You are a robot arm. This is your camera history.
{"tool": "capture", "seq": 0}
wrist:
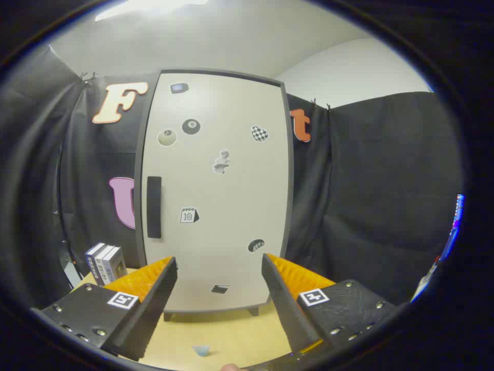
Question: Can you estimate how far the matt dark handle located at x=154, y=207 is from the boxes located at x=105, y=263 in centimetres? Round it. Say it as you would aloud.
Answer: forty-two centimetres

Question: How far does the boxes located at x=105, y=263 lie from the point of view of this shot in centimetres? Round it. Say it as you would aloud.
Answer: thirty-nine centimetres

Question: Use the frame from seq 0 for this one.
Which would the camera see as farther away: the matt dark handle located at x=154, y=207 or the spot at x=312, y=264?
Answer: the spot at x=312, y=264

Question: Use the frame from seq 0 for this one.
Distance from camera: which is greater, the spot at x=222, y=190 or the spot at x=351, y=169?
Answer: the spot at x=351, y=169

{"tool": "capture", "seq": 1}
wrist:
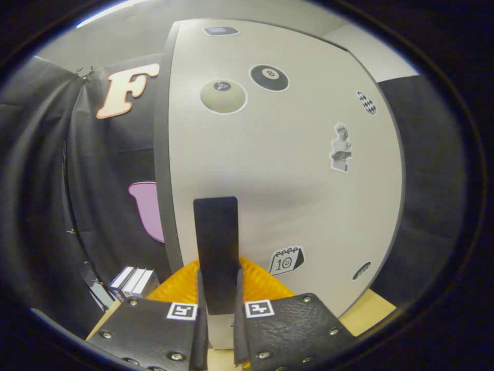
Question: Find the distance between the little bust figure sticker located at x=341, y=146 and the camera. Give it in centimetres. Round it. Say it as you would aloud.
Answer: eighteen centimetres

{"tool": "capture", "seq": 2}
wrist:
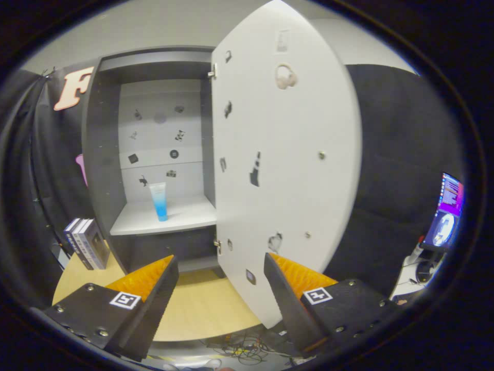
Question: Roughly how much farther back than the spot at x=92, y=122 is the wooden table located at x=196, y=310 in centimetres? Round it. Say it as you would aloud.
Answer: twelve centimetres

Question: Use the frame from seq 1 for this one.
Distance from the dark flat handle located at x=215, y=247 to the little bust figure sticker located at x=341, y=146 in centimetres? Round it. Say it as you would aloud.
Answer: nineteen centimetres

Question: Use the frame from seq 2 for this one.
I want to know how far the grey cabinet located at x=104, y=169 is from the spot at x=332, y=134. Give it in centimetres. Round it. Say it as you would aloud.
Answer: fifty-seven centimetres

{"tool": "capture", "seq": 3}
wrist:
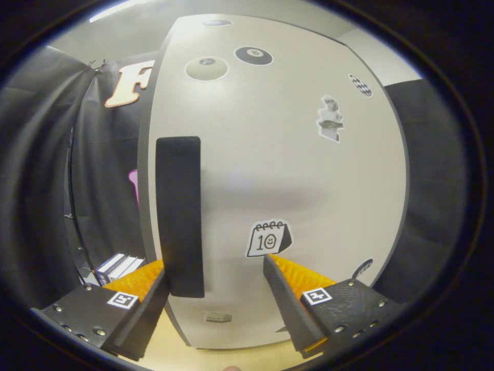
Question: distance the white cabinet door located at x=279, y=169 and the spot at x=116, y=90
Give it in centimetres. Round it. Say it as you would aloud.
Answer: eighty-nine centimetres

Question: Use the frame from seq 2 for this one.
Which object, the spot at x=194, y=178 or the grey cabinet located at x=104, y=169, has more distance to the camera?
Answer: the spot at x=194, y=178

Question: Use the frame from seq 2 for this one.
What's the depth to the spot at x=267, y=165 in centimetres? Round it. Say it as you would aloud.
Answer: twenty-five centimetres

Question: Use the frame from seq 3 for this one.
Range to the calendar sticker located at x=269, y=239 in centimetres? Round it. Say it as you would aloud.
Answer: fifteen centimetres

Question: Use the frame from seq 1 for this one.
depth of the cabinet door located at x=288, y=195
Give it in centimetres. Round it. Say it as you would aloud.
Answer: sixteen centimetres

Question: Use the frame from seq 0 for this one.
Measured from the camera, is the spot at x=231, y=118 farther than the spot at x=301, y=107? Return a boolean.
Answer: false

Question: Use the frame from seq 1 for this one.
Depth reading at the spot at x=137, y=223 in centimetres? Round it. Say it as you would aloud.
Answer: fifty-four centimetres

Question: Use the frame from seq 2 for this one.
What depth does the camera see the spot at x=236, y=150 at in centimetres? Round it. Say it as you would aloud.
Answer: thirty-three centimetres

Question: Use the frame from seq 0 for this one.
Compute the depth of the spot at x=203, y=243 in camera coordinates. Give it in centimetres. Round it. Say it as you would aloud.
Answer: thirty-six centimetres

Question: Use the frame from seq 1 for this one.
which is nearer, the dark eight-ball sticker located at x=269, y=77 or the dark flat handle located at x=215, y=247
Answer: the dark flat handle

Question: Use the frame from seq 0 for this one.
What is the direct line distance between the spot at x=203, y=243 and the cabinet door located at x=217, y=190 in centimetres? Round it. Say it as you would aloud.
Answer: fourteen centimetres

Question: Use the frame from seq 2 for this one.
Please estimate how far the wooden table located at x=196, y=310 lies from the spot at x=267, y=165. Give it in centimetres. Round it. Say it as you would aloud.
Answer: fifty-seven centimetres

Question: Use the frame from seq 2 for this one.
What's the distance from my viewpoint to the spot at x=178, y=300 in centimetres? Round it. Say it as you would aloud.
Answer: forty-three centimetres

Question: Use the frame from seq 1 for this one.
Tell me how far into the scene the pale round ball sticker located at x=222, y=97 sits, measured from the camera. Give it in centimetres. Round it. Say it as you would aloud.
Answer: fourteen centimetres

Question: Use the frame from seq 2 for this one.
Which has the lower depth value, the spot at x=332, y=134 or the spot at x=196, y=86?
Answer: the spot at x=332, y=134

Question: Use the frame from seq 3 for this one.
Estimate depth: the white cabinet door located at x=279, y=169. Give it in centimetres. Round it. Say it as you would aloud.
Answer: fourteen centimetres

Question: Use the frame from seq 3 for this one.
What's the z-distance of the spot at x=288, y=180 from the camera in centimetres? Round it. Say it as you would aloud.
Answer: fifteen centimetres

